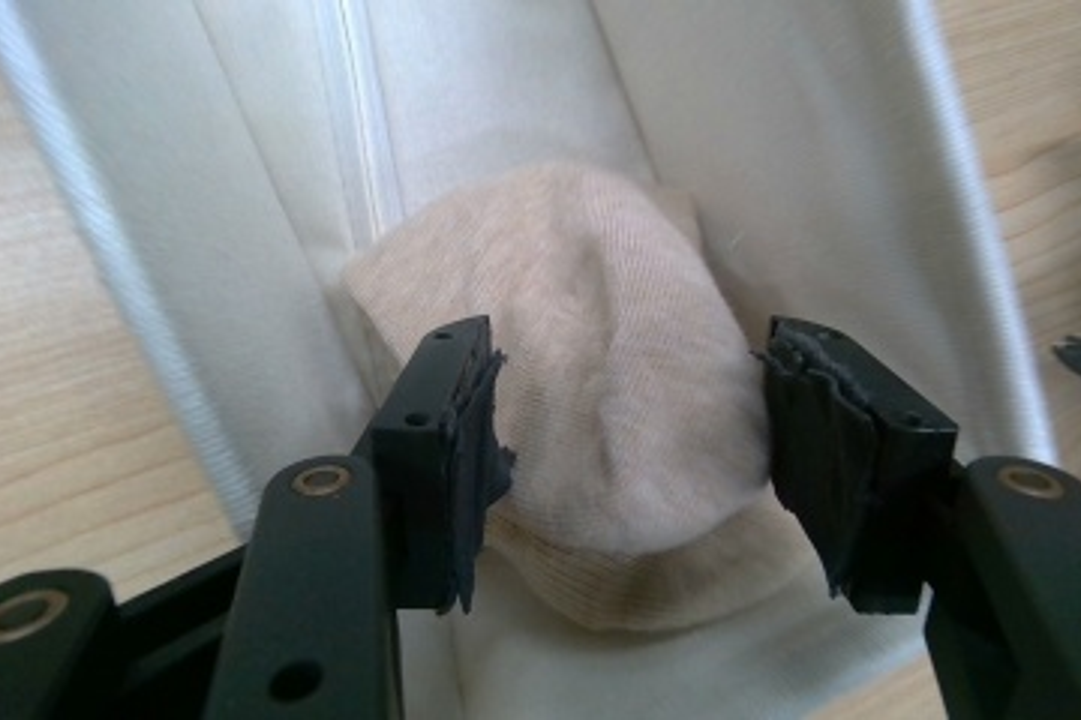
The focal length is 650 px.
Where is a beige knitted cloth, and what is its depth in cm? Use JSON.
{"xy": [647, 532], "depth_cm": 9.7}
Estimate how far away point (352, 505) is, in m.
0.06
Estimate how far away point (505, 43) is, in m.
0.17
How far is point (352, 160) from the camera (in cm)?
16.2
